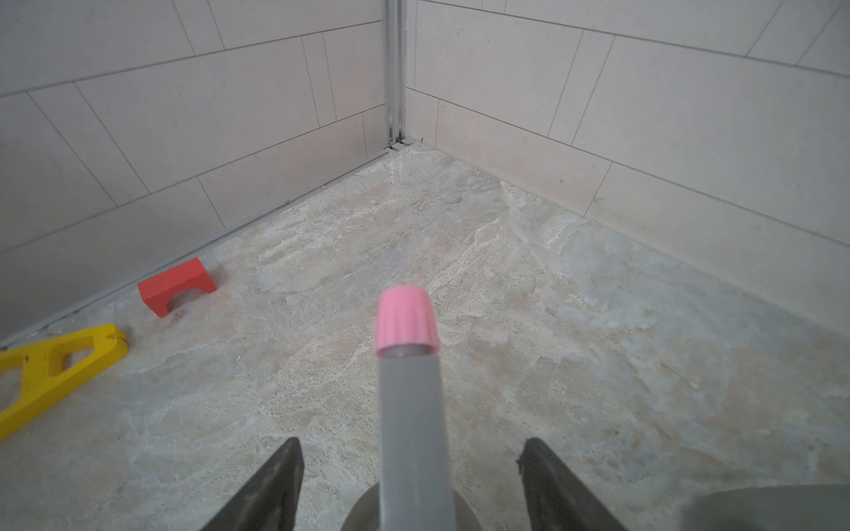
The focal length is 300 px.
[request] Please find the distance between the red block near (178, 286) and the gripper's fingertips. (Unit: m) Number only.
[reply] 0.339
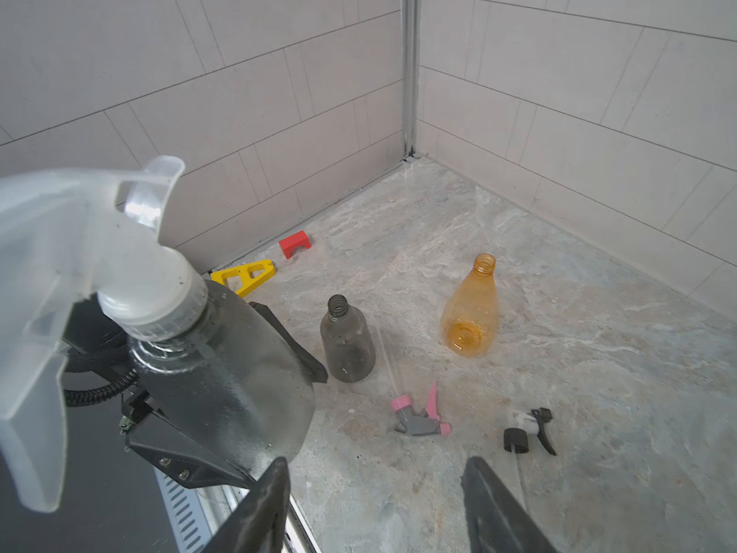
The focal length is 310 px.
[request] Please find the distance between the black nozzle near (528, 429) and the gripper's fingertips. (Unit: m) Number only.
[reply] 0.430
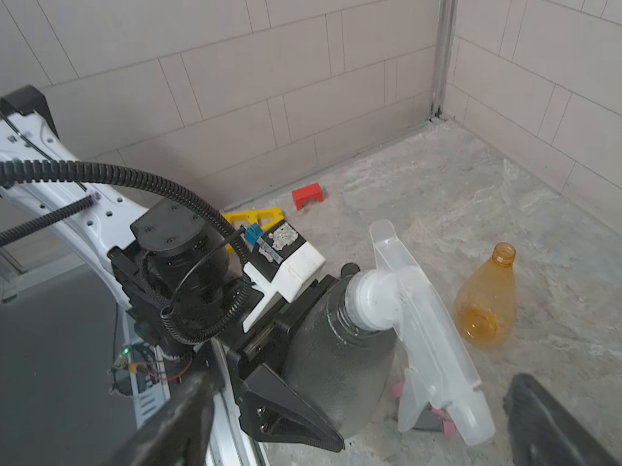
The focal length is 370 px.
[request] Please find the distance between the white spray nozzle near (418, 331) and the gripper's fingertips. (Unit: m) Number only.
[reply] 0.091
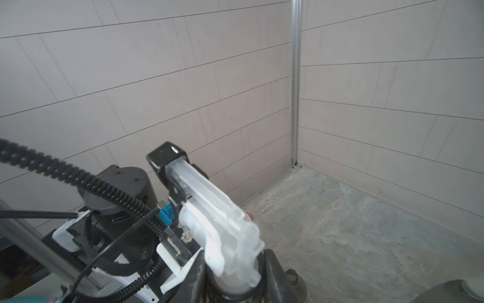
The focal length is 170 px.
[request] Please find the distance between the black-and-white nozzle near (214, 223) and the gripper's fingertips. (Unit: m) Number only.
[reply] 0.032
